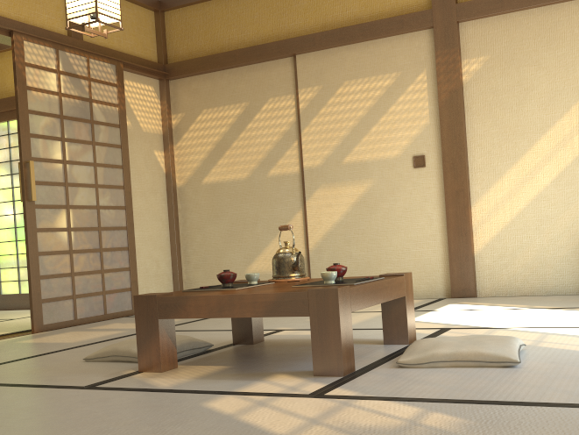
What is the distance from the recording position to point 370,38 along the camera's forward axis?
670cm

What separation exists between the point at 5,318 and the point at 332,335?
5113mm

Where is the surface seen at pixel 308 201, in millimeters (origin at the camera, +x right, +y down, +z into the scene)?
(171, -144, 7031)

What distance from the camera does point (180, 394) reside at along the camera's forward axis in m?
2.88

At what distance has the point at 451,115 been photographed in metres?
6.40

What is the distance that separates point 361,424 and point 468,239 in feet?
14.1

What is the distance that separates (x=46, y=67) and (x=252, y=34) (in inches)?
80.6

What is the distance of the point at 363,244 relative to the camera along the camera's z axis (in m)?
6.81

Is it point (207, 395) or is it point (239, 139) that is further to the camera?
point (239, 139)

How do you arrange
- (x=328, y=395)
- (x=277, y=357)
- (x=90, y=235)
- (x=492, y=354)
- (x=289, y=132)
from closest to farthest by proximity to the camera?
(x=328, y=395), (x=492, y=354), (x=277, y=357), (x=90, y=235), (x=289, y=132)

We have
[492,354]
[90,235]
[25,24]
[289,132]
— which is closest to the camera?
[492,354]

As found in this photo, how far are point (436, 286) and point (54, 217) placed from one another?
10.4 ft

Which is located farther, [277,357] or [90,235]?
[90,235]

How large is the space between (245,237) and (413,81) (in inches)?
82.1

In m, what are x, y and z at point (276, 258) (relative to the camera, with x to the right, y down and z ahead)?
(-0.07, 0.21, 4.05)

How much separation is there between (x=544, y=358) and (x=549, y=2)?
147 inches

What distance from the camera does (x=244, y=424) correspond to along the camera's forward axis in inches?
92.1

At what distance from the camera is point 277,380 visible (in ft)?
10.1

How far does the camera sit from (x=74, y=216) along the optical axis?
6.21 m

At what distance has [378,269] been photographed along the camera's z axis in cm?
675

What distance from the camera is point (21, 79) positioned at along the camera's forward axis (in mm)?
5787

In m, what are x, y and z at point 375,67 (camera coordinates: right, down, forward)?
(0.73, -1.28, 6.76)
